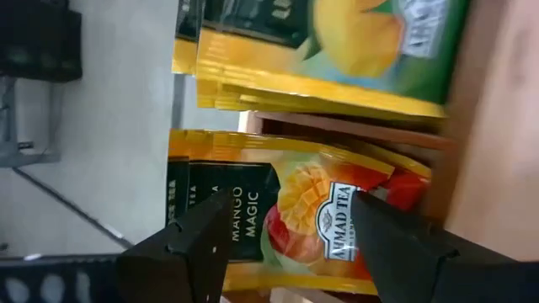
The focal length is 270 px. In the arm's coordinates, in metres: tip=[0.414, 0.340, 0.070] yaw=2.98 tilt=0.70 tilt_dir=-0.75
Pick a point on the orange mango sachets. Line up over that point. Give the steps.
Orange mango sachets: pixel (252, 206)
Where the gripper would land: (297, 201)
Offset right in the image ≈ -0.012 m
Offset up in the image ≈ -0.001 m
Image right, in the arm's axes = (cos(yaw), sin(yaw)) = (cos(2.98), sin(2.98)) = (-0.987, 0.161)
Image up, in the arm's axes = (-sin(yaw), cos(yaw)) = (-0.161, -0.987)
Move = offset right * image right + offset up * image up = -0.012 * (-0.987, 0.161) + (-0.001) * (-0.161, -0.987) = (0.012, -0.001) m
Target = tip + move = (0.414, 0.340) + (0.012, -0.001) = (0.426, 0.339) m
Length of the move = sqrt(0.012^2 + (-0.001)^2) = 0.012 m
Lined up to begin with (within 0.02 m)? 0.012 < 0.02, so yes
